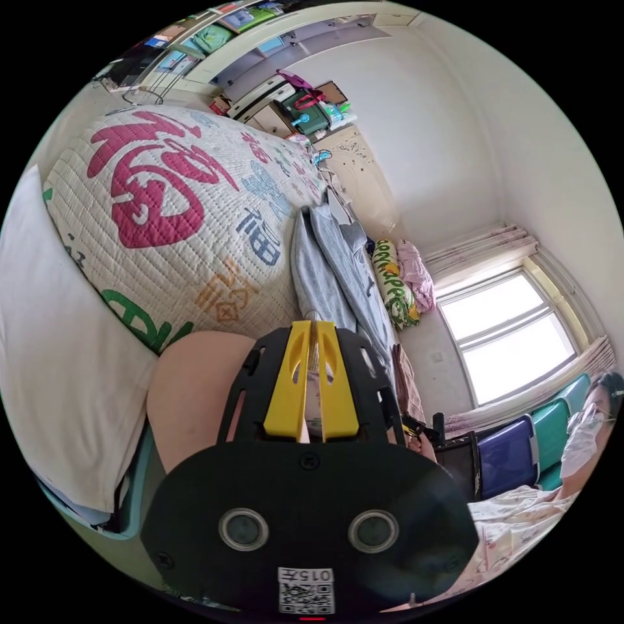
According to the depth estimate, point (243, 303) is 0.7 feet from the camera.
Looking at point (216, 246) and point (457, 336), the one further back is point (457, 336).
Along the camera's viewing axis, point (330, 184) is 5.3 feet out.
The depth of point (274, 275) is 0.8 feet.
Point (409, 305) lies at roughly 5.9 feet from the camera.
